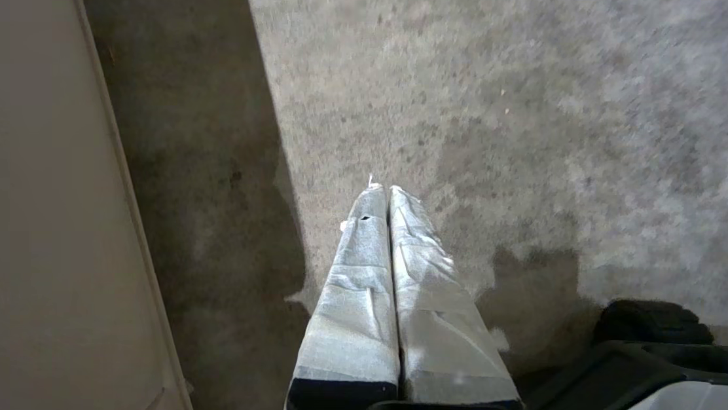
Query: What's the camera depth reading for pixel (185,401)?
Result: about 40.4 centimeters
Query: Of the two, pixel (672,395) and pixel (616,314), which one is farther back?
Result: pixel (616,314)
Query: What distance is pixel (529,25) from the camera at?
Result: about 53.3 centimeters
Query: need distance pixel (529,25) to pixel (16,373)
Result: about 58.7 centimeters
Query: Pixel (412,46): less than 32 centimeters from camera? Write 1 for yes and 0 for no.
Result: 0
Query: What's the range from the camera to pixel (670,211)?
Result: about 54.6 centimeters
Query: Please tell me the depth of pixel (16,373) as seen from the camera.
Result: about 20.4 centimeters
